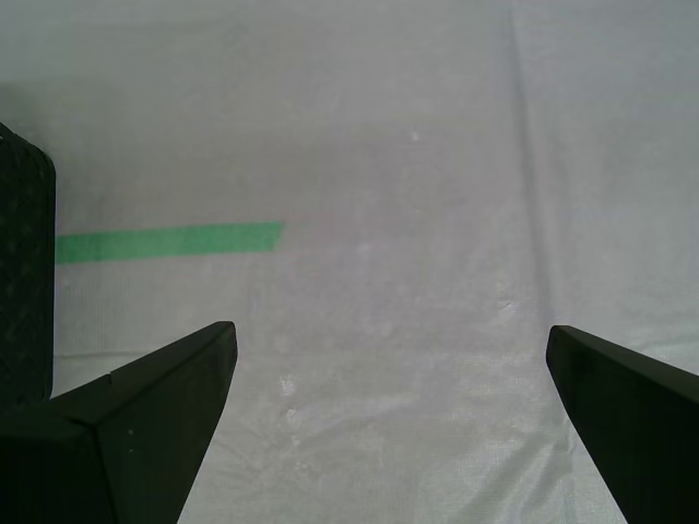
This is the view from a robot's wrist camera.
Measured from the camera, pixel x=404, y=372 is 26 cm away.
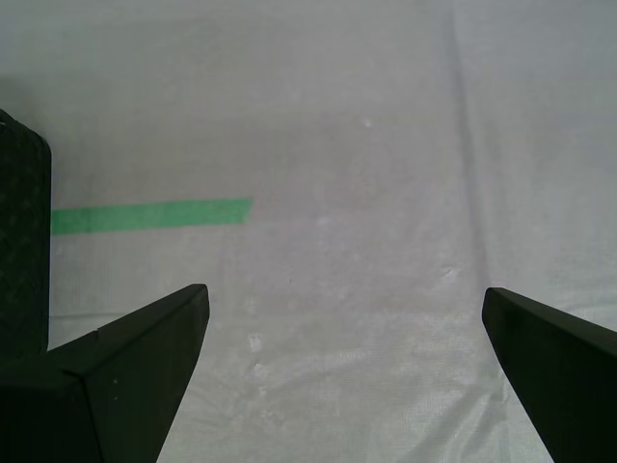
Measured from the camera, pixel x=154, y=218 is 27 cm away.
